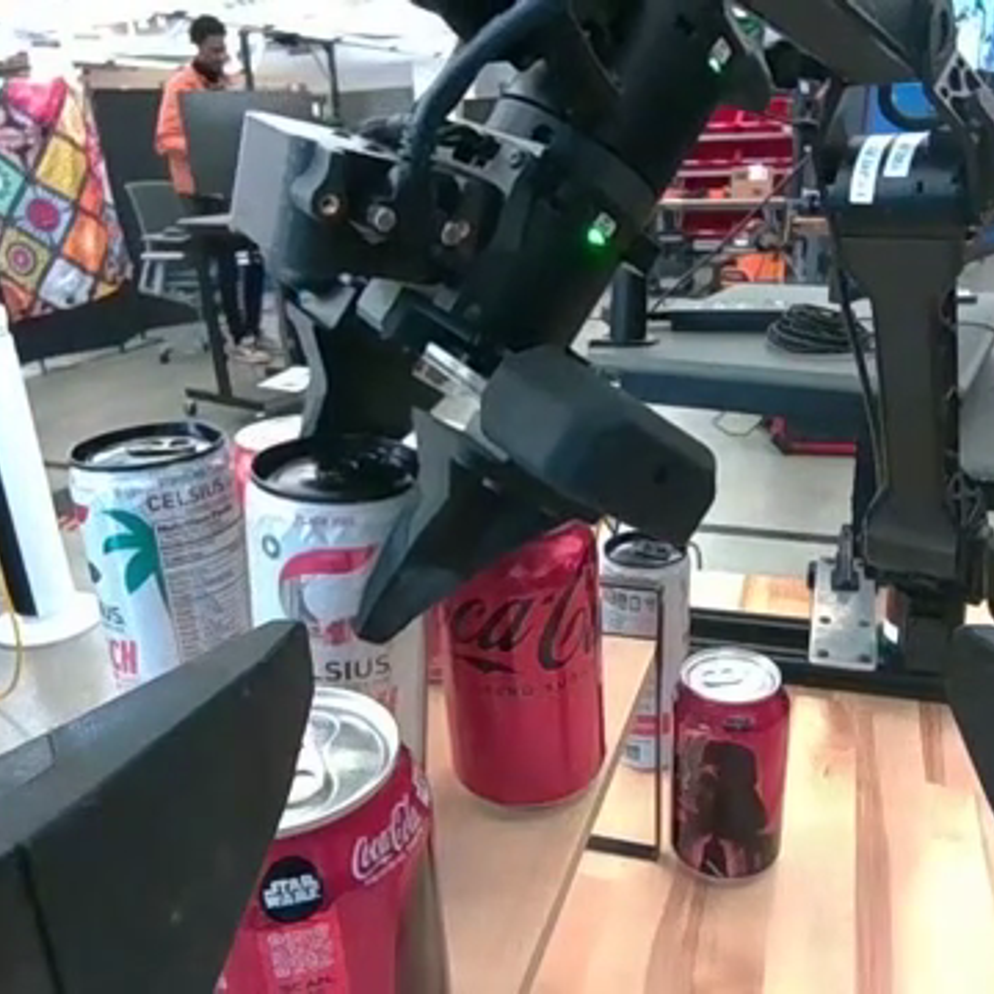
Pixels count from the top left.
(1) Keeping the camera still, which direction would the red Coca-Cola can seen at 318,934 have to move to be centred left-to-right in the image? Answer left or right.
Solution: Right.
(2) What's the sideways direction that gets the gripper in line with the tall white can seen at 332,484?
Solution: Left.
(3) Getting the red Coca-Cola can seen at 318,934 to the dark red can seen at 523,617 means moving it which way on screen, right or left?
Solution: Right.
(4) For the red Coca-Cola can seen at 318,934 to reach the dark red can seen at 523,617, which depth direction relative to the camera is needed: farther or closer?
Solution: Farther.
